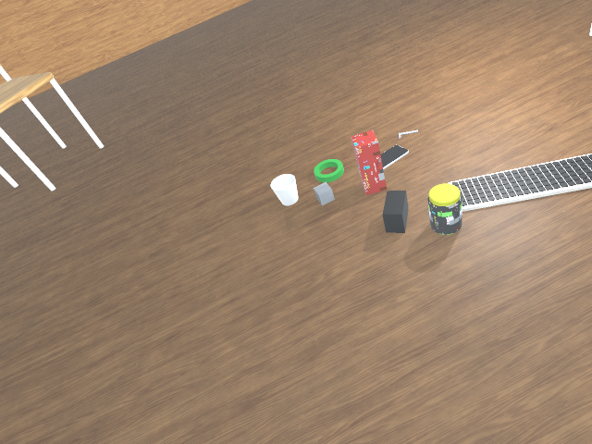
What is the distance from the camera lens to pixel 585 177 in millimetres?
1085

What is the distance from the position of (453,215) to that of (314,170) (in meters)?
0.58

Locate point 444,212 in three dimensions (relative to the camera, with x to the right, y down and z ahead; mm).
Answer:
(397, -26, 1042)

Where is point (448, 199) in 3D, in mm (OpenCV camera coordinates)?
(402, -60, 1028)

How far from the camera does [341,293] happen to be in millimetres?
1068

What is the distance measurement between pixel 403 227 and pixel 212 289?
2.022 feet

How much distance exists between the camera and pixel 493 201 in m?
1.12

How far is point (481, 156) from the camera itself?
1293mm

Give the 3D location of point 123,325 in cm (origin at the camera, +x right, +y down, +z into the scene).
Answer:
(-54.3, 32.5, 122.7)

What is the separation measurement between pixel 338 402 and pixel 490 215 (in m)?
0.67

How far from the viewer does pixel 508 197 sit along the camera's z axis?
1.12 metres

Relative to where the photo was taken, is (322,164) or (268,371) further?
(322,164)

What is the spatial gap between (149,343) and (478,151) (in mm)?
1217

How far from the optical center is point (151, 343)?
1.14m

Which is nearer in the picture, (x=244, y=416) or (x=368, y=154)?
(x=244, y=416)

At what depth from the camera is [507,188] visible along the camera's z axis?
1141 millimetres

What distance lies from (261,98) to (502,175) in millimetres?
1372

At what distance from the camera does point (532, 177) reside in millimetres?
1142

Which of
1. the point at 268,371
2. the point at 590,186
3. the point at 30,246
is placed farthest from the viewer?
the point at 30,246

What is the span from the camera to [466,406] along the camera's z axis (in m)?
0.79

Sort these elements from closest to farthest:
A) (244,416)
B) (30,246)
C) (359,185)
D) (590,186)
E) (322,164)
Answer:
(244,416) → (590,186) → (359,185) → (322,164) → (30,246)

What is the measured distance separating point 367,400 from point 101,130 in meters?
2.40
